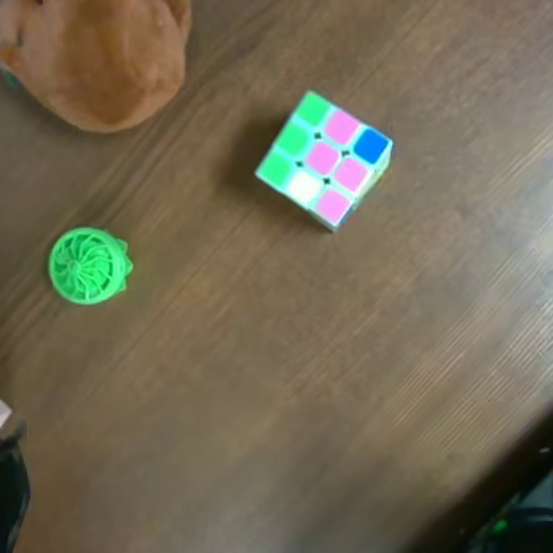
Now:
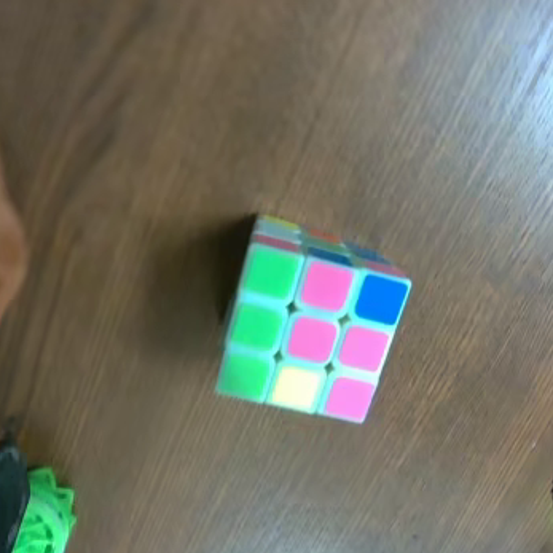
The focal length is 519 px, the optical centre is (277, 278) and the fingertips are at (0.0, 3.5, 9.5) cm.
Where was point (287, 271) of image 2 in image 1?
[322, 111]
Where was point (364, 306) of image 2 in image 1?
[359, 147]
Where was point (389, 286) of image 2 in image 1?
[378, 139]
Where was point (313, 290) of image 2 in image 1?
[333, 127]
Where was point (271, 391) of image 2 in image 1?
[288, 184]
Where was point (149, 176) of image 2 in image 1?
[266, 74]
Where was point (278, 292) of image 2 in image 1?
[312, 121]
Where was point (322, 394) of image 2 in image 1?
[317, 196]
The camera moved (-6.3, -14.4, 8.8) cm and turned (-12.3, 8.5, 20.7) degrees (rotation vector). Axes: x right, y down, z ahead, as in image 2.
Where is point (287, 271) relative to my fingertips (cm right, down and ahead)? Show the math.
Same point in image 1: (322, 111)
Lens distortion: small
Corrected for the turn = (322, 111) rotated by (12.3, -8.5, -20.7) degrees = (157, -14)
Disparity in y = -14 - 271 = -285 px
Pixels from centre = -14 - 278 = -292 px
Depth = (focal length * move down - pixels from centre * move ahead) / disparity = (519 * (-14.4) - (-292) * 8.8) / (-285) = (-7473.6 - (-2569.6)) / (-285) = -4904 / (-285) = 17.2 cm
Right of the camera = (x - centre x) * depth / focal length = (287 - 277) * 17.2 / 519 = 0.3 cm
Down from the camera = (y - centre y) * depth / focal length = (271 - 278) * 17.2 / 519 = -0.2 cm
Offset = (right, down, depth) - fingertips = (0.3, -0.2, 17.2) - (0.0, 3.5, 9.5) = (0.3, -3.7, 7.7) cm
Between the fingers? no
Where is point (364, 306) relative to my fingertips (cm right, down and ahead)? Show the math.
Same point in image 1: (359, 147)
Lens distortion: small
Corrected for the turn = (359, 147) rotated by (12.3, -8.5, -20.7) degrees = (210, 14)
Disparity in y = 14 - 306 = -292 px
Pixels from centre = 14 - 278 = -264 px
Depth = (focal length * move down - pixels from centre * move ahead) / disparity = (519 * (-14.4) - (-264) * 8.8) / (-292) = (-7473.6 - (-2323.2)) / (-292) = -5150.4 / (-292) = 17.6 cm
Right of the camera = (x - centre x) * depth / focal length = (364 - 277) * 17.6 / 519 = 3.0 cm
Down from the camera = (y - centre y) * depth / focal length = (306 - 278) * 17.6 / 519 = 0.9 cm
Offset = (right, down, depth) - fingertips = (3.0, 0.9, 17.6) - (0.0, 3.5, 9.5) = (3.0, -2.6, 8.1) cm
Between the fingers? no
